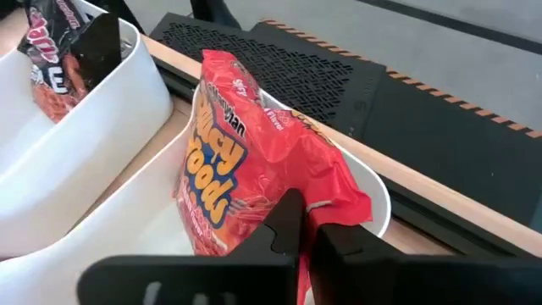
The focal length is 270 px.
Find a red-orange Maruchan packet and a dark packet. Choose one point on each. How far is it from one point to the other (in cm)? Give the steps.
Red-orange Maruchan packet: at (260, 152), depth ≈ 11.6 cm
Dark packet: at (70, 47), depth ≈ 18.1 cm
Difference in the image plane ≈ 14.9 cm
Depth difference = 18.1 - 11.6 = 6.5 cm
Total distance = √(difference in the image plane² + depth difference²) = √(14.9² + 6.5²) = 16.3 cm
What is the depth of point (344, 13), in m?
1.474
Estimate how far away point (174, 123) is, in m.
0.262
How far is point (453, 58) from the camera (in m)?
1.288
